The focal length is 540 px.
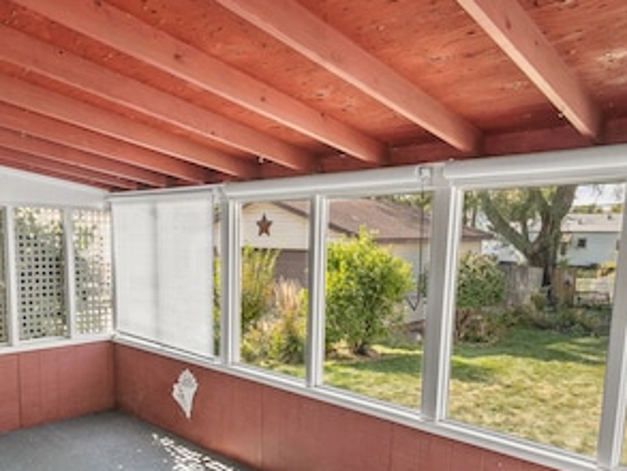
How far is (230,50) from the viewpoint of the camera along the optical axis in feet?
7.46

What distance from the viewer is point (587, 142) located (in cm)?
276

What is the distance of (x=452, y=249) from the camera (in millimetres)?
3163

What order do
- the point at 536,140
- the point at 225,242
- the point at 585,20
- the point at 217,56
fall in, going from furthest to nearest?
the point at 225,242 → the point at 536,140 → the point at 217,56 → the point at 585,20

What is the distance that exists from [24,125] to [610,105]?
312 cm

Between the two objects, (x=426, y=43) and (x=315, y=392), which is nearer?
(x=426, y=43)

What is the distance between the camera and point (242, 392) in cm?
422

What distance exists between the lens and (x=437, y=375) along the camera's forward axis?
3.17 metres

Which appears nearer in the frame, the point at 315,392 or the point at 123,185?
the point at 315,392

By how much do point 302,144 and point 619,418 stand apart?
7.70 ft

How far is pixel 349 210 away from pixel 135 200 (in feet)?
7.68

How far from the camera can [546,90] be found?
213cm

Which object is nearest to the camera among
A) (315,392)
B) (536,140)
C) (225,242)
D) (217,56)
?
(217,56)

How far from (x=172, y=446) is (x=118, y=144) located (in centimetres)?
263

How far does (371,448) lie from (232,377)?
1417 millimetres

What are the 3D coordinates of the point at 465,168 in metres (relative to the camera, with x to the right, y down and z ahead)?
(0.78, -0.32, 3.01)

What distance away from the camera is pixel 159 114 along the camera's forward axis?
9.03ft

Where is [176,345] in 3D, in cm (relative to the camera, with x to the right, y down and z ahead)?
(-132, 106, 488)

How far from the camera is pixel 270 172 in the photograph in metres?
4.06

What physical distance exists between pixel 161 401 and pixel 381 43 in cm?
407

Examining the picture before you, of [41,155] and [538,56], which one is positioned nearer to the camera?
[538,56]

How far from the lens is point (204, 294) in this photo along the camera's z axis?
15.1 ft

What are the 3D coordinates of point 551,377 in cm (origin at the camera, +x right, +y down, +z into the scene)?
(213, 134, 501)
